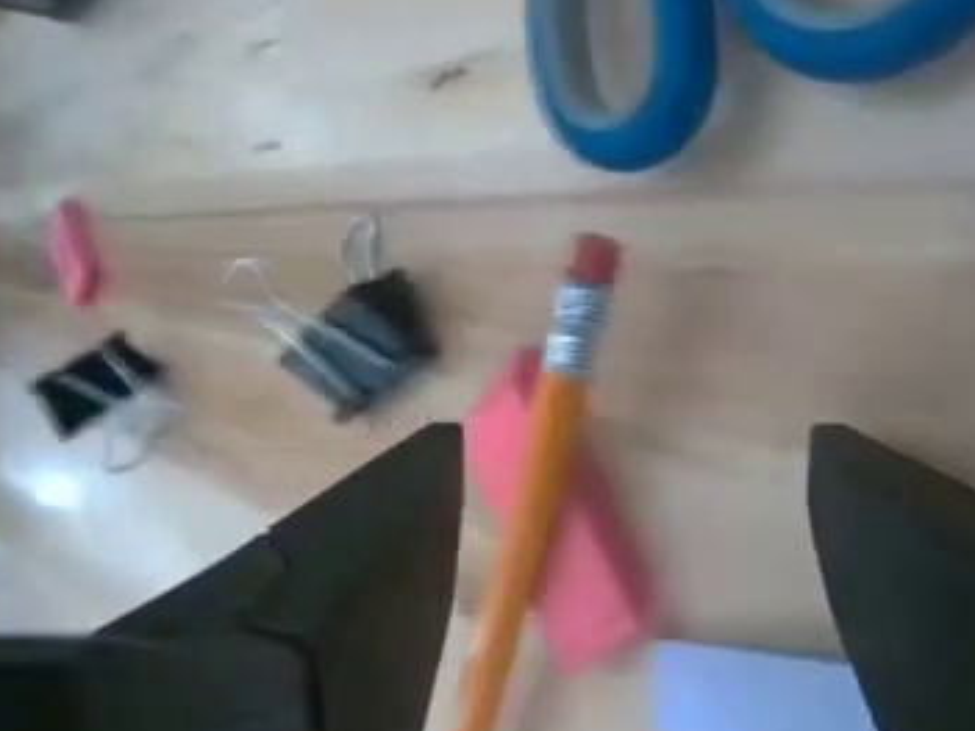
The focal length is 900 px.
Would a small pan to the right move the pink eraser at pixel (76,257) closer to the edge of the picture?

yes

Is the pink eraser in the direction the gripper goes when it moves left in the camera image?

yes

